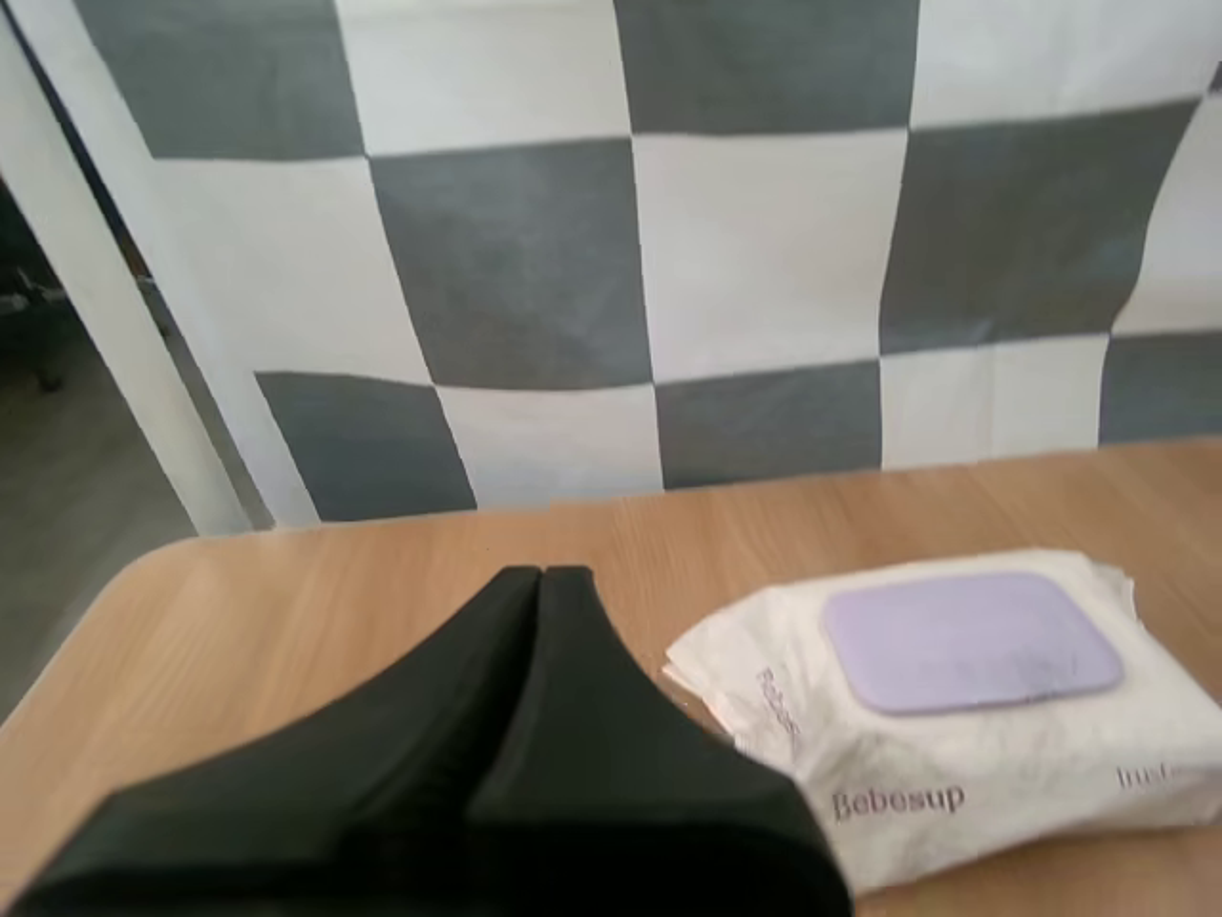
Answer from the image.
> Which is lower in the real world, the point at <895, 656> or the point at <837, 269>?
point at <895, 656>
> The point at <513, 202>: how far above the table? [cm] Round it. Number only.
20
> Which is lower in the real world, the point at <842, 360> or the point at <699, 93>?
point at <842, 360>
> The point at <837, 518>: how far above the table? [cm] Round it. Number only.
0
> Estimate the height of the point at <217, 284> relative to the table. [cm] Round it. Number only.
17
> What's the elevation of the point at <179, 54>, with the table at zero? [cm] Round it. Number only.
30
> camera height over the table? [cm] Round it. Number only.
32
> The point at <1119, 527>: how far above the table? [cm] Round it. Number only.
0
